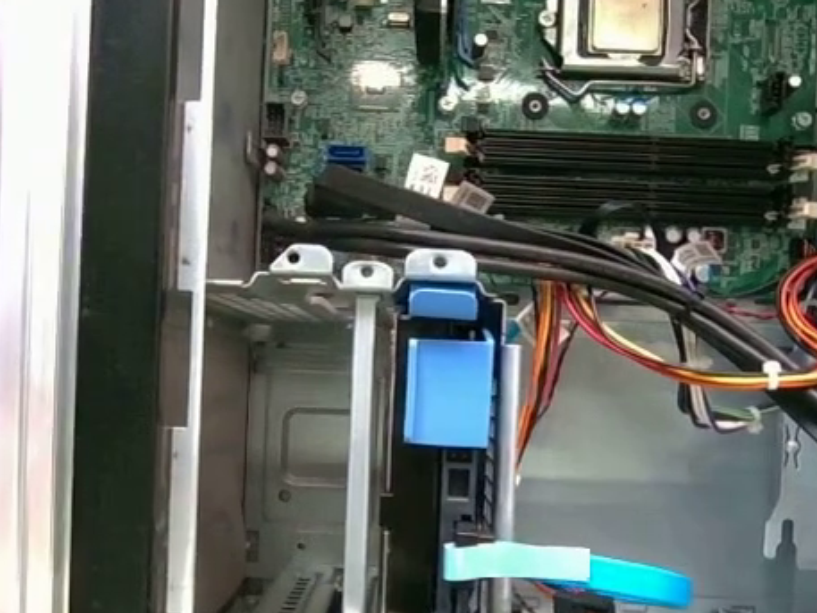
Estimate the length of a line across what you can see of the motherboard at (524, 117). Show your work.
Actual span ≈ 24.3 cm
Endpoints: (264, 112), (815, 123)
Apparent span = √((815 - 264)² + (123 - 112)²) = 551 px
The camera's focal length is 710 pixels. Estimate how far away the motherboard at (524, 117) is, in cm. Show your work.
Distance = focal length × actual span / apparent span = 710 × 24.3 / 551 = 31.3 cm
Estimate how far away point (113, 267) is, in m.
0.157
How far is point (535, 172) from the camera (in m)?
0.309
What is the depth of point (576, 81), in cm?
31.2
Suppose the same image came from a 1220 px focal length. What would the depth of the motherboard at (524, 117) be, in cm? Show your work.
Distance = focal length × actual span / apparent span = 1220 × 24.3 / 551 = 53.8 cm
